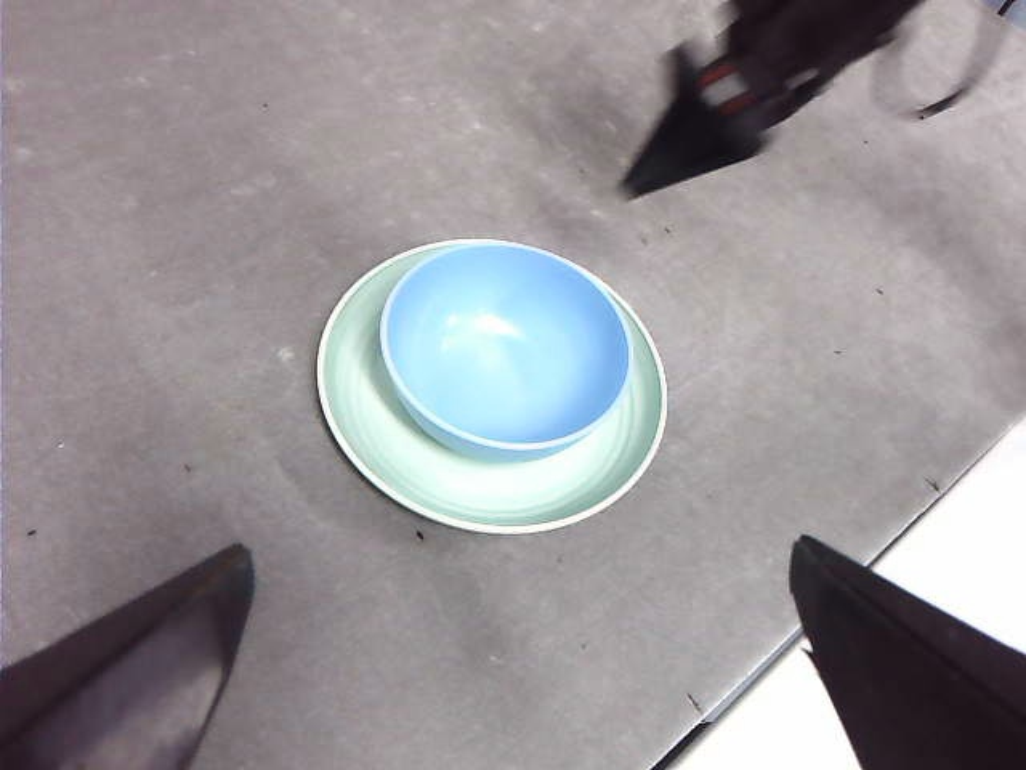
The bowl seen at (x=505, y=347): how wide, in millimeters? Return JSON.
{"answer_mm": 138}

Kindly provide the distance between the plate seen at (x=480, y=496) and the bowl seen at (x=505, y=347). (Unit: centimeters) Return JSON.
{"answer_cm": 10.2}

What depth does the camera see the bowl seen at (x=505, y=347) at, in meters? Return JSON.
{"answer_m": 0.447}

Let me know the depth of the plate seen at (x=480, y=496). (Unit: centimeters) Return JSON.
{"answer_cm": 39.0}

